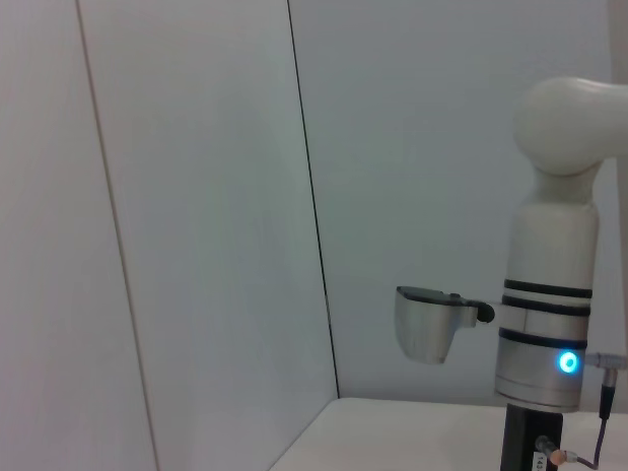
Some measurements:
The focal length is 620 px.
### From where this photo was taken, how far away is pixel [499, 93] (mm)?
Depth: 797 millimetres.

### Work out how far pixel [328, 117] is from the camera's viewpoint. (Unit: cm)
Approximately 86.2 centimetres.

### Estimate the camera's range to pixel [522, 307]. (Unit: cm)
About 46.9 centimetres.

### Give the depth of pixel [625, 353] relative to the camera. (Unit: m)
I'd say 0.812 metres.

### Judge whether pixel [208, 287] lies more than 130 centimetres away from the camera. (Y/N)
N

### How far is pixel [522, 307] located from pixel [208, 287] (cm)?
It's about 31.2 centimetres.

